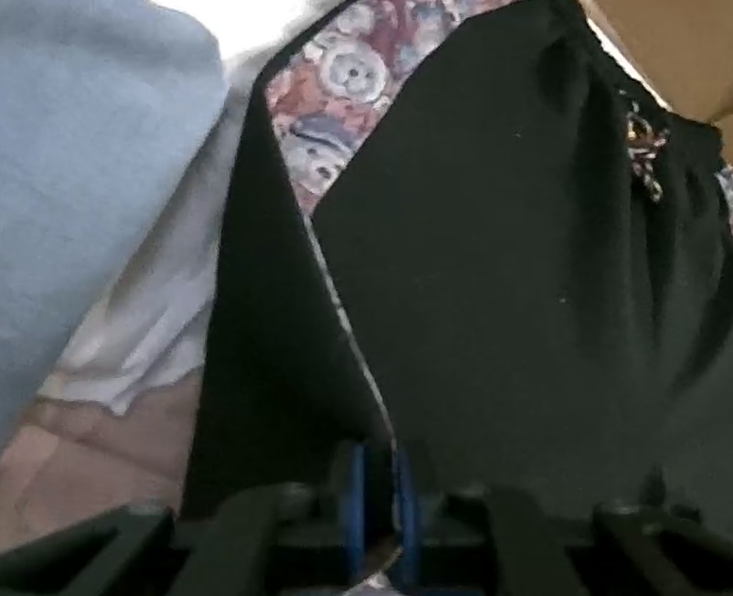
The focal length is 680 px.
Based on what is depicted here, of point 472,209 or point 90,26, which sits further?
point 472,209

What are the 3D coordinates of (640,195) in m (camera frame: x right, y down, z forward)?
(0.194, -0.072, 0.441)

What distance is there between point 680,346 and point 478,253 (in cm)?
20.0

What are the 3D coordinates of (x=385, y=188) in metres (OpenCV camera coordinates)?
(0.009, -0.052, 0.318)

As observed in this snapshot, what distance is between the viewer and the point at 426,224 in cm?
32.9

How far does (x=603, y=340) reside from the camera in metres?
0.382

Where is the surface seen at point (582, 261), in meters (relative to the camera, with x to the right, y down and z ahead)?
(0.131, -0.021, 0.389)

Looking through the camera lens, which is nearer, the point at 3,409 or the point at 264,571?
the point at 264,571

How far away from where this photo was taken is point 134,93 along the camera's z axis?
0.195 metres

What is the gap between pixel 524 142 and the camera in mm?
387

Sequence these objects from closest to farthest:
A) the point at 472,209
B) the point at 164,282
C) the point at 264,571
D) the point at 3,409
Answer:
the point at 264,571 < the point at 3,409 < the point at 164,282 < the point at 472,209

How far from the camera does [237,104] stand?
270 mm

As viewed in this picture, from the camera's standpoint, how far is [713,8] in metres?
0.582

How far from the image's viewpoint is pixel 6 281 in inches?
6.51

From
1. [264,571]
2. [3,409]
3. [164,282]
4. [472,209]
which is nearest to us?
[264,571]

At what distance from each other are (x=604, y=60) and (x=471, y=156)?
0.600ft

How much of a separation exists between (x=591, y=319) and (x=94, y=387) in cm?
28.3

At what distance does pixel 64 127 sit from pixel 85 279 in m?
0.046

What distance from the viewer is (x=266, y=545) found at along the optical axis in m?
0.084

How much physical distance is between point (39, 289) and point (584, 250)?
315mm

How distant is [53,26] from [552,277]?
295 millimetres

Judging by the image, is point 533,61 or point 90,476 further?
point 533,61

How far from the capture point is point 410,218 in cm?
32.4
